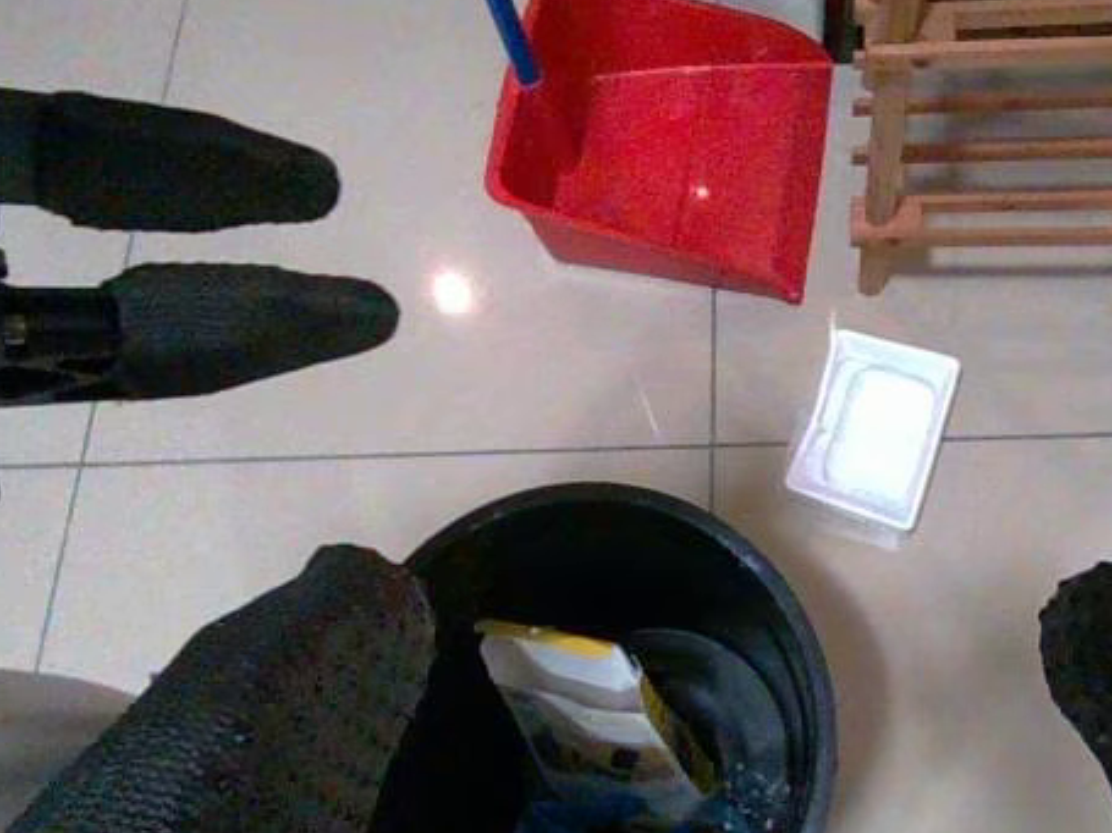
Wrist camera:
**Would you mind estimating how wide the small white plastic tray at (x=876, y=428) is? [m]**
0.10 m.

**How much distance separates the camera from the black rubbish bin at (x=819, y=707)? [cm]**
46 cm.

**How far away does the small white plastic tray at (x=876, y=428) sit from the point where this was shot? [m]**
0.74 m.

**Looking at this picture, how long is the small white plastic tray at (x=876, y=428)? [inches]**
6 in.

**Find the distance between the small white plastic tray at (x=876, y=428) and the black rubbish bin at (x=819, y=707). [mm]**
327 mm.

